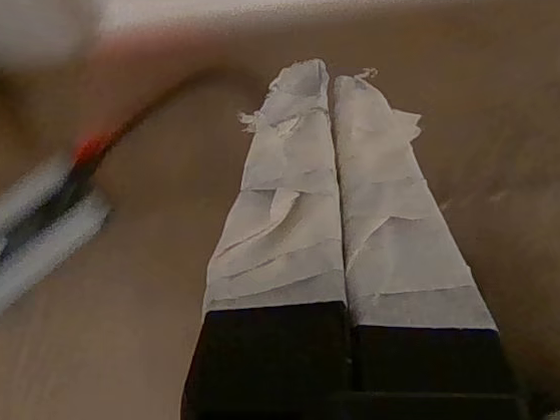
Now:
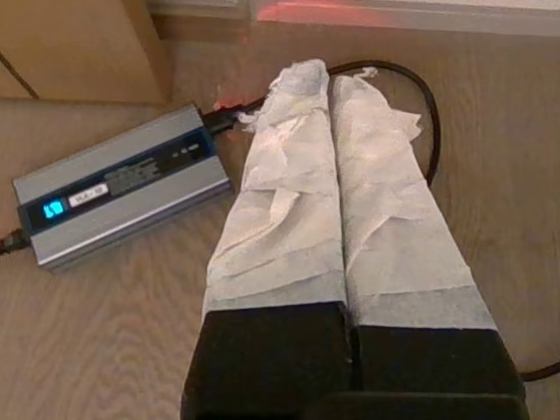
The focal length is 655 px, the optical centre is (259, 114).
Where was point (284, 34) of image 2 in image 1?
[119, 65]
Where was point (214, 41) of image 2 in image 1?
[62, 79]
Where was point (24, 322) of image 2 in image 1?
out of view
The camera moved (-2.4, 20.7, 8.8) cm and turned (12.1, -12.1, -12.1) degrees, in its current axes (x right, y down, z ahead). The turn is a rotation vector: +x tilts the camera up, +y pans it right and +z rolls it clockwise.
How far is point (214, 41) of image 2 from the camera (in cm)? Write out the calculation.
Match in image 1: (62, 79)
Lens distortion: small
Corrected for the turn = (62, 79) rotated by (-12.1, 12.1, 12.1) degrees = (201, 191)
Parallax in y = 191 - 41 = 150 px
Pixels from centre = 191 - 114 = 77 px
Depth = (focal length × move down - pixels from centre × move ahead) / parallax = (655 × 20.7 - 77 × 8.8) / 150 = (13558.5 - 677.6) / 150 = 12880.9 / 150 = 85.9 cm
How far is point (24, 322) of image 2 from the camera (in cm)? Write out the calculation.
Match in image 1: out of view, so can't triangulate
Depth by eye ≈ 73.6 cm
